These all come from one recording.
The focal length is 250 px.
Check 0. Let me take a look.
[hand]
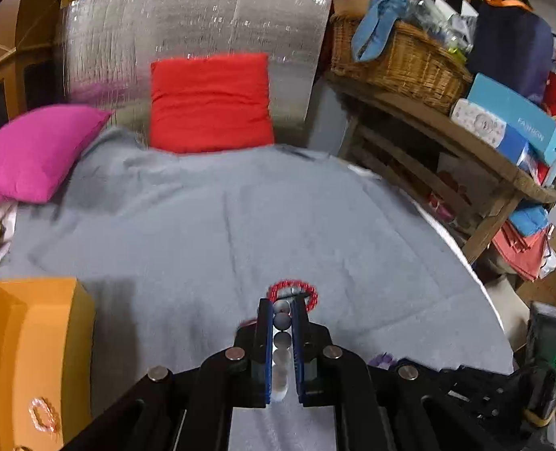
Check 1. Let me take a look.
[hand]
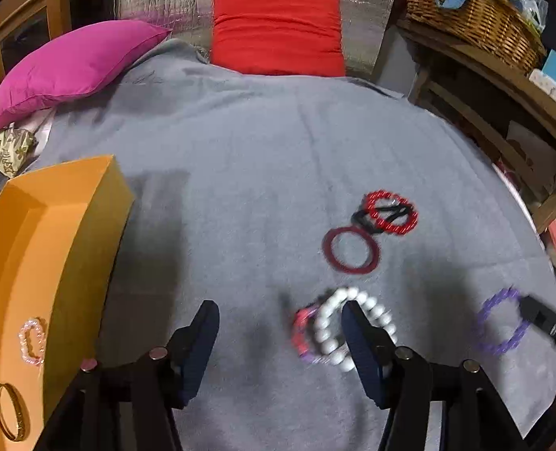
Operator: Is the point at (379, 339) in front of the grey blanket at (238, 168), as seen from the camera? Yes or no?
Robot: Yes.
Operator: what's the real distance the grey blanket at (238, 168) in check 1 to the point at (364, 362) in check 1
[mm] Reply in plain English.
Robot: Somewhere around 238 mm.
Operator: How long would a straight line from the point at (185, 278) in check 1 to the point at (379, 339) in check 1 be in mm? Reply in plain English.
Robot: Just about 158 mm.
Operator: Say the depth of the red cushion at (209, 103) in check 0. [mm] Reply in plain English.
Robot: Somewhere near 696 mm.
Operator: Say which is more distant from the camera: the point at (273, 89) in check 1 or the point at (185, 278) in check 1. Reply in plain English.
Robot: The point at (273, 89) in check 1 is deeper.
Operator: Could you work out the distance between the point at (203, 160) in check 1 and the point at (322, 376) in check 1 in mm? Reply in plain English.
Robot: 257 mm
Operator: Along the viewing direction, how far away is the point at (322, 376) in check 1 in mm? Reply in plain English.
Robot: 147 mm or so.
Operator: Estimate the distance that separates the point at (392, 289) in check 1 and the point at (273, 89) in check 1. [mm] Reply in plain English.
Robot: Just about 421 mm.
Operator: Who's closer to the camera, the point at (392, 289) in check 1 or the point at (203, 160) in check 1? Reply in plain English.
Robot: I'd say the point at (392, 289) in check 1.
